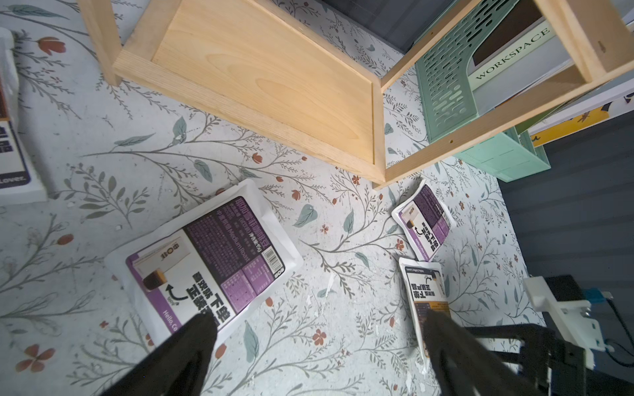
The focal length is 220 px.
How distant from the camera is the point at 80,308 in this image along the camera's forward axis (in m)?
0.143

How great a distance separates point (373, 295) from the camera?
0.862ft

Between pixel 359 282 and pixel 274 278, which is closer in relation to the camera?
pixel 274 278

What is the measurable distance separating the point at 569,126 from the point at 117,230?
0.771 metres

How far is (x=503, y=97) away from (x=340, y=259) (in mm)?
391

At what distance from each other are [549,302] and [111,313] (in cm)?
44.0

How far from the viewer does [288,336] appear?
0.203m

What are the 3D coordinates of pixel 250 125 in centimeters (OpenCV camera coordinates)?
(-6.5, -6.6, 21.8)

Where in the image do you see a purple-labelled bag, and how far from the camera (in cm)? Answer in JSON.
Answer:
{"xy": [208, 261], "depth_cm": 17.8}

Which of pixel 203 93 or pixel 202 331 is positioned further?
pixel 203 93

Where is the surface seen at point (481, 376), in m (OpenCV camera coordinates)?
(0.047, 0.048, 0.063)

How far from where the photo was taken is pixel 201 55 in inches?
8.45

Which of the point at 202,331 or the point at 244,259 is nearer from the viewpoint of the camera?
the point at 202,331

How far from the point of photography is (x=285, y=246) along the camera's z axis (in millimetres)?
217

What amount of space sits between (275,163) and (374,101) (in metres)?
0.191

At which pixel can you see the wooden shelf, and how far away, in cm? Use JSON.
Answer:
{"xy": [268, 78], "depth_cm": 24.6}

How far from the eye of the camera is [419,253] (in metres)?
0.316

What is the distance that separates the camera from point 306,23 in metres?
0.345

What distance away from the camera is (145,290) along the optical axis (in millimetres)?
155
